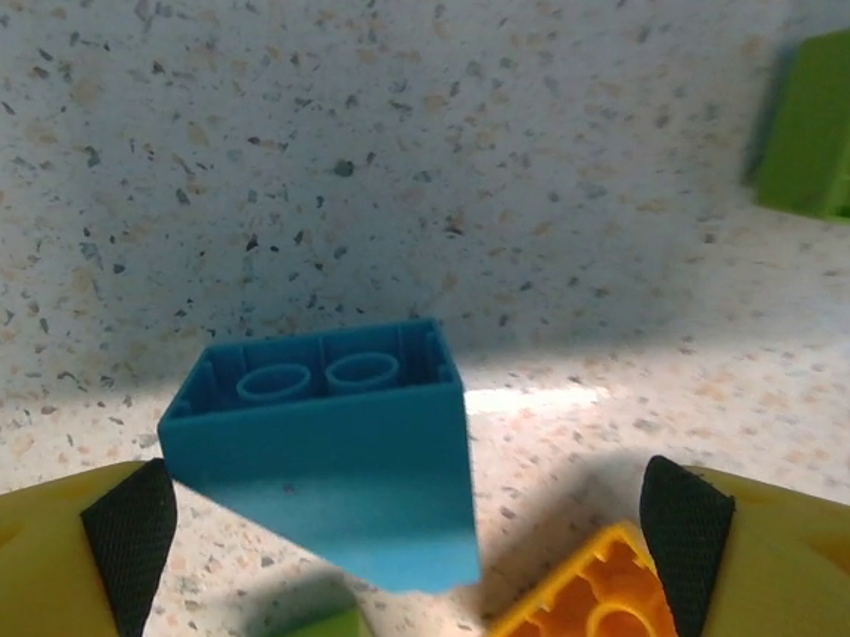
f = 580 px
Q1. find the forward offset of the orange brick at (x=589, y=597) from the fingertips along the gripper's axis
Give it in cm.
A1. approximately 1.2 cm

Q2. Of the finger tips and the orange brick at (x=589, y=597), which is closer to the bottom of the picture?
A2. the orange brick at (x=589, y=597)

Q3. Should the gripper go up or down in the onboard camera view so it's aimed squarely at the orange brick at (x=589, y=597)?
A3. down

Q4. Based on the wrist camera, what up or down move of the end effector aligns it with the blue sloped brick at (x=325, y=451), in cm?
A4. 0.8 cm up

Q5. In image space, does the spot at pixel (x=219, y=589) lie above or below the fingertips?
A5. below

